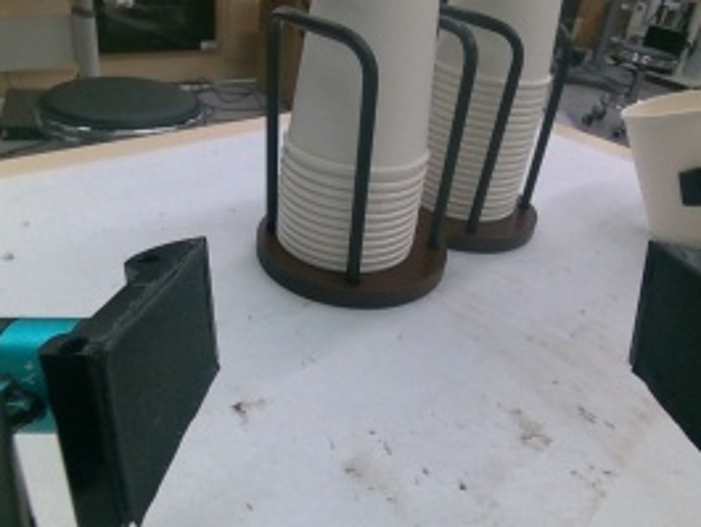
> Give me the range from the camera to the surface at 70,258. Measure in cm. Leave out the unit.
29.7
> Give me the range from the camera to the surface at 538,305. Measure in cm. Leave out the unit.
31.3
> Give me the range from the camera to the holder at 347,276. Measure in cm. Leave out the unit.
28.6
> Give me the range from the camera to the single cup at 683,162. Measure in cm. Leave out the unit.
37.3
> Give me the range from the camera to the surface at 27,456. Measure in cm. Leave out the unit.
19.4
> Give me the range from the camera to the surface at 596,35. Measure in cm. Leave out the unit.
383.2
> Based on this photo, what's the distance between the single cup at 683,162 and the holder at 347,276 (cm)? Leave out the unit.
25.1
